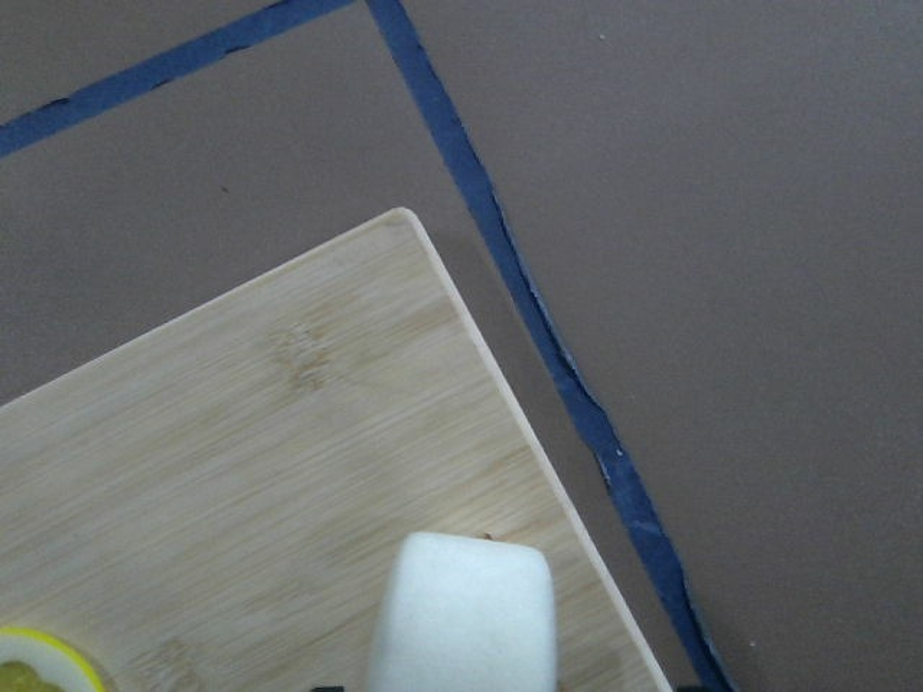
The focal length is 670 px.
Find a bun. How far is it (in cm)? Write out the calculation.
Location: (463, 620)
Opposite edges: (381, 611), (554, 611)
Apparent size = 554 - 381 = 173 px
Real size ≈ 3.4 cm
Distance = focal length * real size / apparent size = 670 * 3.4 / 173 = 13.2 cm
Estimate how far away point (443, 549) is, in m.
0.143
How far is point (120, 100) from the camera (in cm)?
20.0
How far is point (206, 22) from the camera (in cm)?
20.3
